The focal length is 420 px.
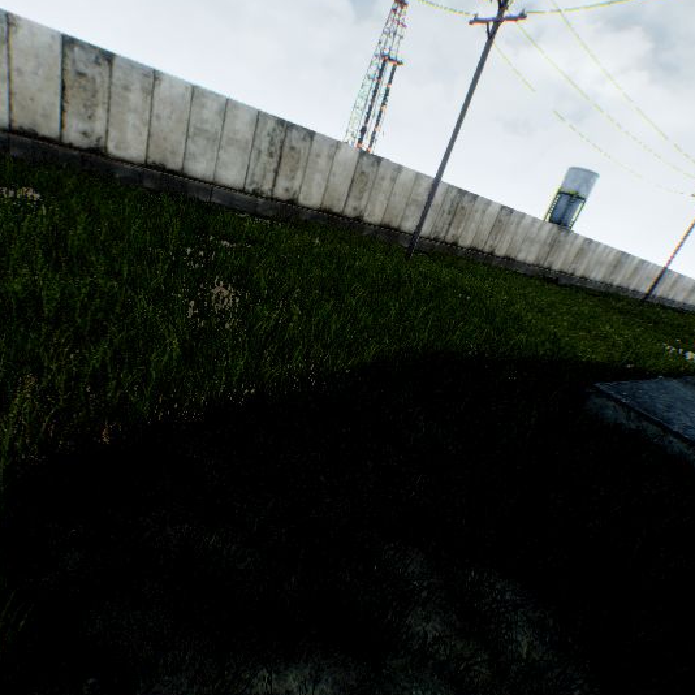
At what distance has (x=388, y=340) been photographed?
784cm

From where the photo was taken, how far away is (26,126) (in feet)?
39.8

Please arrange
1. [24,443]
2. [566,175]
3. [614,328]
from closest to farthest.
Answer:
[24,443], [614,328], [566,175]

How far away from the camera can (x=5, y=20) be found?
1098 centimetres

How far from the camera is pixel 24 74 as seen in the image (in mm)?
11624

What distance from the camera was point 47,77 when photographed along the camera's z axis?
11.9 metres

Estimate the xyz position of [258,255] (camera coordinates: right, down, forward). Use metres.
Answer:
(-2.13, -2.16, 9.83)

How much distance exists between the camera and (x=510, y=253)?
28.2 metres

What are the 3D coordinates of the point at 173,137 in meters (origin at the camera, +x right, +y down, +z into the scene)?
(-6.04, -7.27, 14.39)

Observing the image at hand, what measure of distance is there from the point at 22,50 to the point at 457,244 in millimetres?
20638

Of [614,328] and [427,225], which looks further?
[427,225]

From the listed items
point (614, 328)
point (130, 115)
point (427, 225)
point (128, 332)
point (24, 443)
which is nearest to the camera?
point (24, 443)

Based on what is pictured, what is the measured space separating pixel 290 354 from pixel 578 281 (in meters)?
35.5

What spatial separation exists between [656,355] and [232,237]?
48.0 feet

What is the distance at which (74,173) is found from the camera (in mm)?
11962

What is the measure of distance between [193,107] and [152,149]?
1.99 meters

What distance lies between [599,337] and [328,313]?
1134 cm

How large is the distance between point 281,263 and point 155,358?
21.5 feet

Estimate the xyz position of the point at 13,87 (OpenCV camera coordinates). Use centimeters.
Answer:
(-948, -735, 1162)

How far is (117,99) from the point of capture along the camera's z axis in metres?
13.1

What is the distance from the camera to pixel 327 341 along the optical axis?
7017 millimetres

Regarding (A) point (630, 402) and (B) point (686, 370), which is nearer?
(A) point (630, 402)

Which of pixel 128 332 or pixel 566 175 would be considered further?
pixel 566 175
